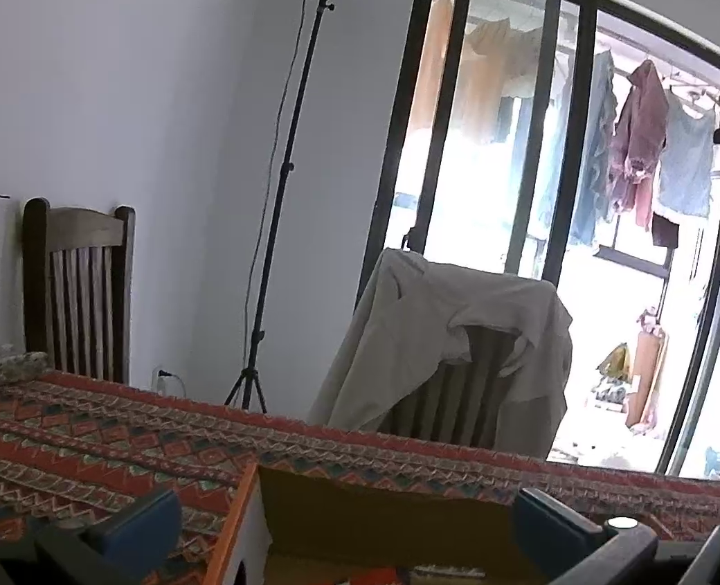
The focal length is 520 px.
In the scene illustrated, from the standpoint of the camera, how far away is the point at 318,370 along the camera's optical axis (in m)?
1.918

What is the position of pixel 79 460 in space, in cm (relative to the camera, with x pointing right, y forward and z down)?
(-26.0, 40.9, 14.7)

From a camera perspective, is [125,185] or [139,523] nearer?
[139,523]

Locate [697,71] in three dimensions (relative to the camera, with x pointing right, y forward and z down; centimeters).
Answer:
(194.4, 235.5, -136.6)

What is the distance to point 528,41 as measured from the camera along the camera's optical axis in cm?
209.0

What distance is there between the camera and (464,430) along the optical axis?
119.9 centimetres

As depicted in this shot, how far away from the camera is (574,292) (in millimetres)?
3573

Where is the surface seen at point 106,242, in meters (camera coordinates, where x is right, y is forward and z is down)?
(-0.523, 0.989, -0.117)

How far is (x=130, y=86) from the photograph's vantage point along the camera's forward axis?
98.9 centimetres

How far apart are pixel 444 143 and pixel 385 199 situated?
0.329 meters

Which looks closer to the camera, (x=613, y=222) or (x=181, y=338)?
(x=181, y=338)

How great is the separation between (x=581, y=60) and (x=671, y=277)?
2.374m

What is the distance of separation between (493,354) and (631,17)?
1.907 meters

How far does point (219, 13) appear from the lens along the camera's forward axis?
4.647 ft

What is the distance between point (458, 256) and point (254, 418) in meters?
1.609

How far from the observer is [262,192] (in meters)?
1.850

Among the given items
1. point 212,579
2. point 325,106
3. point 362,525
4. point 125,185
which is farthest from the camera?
point 325,106

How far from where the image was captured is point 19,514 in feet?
0.990

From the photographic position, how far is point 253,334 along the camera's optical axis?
1.716 meters

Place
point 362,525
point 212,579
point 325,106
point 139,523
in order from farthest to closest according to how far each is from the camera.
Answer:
point 325,106, point 362,525, point 212,579, point 139,523

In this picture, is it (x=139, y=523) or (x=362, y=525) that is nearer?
(x=139, y=523)

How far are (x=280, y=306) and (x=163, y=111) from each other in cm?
89.9

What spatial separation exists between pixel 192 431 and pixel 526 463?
42.2 cm
